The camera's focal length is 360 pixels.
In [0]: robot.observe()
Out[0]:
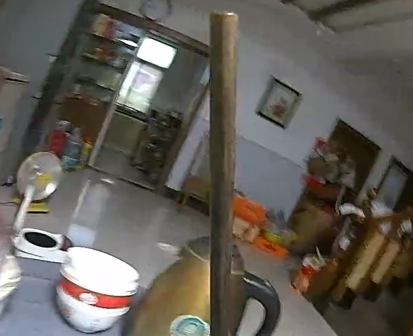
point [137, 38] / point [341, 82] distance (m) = 2.85
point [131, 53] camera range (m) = 4.53
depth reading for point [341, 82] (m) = 4.94
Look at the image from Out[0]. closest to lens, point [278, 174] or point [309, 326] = point [309, 326]
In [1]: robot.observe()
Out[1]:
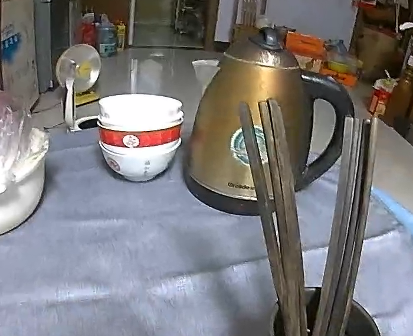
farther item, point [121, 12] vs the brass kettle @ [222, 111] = point [121, 12]
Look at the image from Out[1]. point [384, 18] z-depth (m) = 4.42
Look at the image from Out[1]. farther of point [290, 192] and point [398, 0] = point [398, 0]
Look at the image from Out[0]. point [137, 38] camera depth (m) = 4.52
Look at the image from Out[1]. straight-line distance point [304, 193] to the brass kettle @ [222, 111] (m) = 0.20
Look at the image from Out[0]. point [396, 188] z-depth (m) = 5.53
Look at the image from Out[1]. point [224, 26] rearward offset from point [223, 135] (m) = 3.90
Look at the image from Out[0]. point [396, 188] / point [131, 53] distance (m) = 4.59
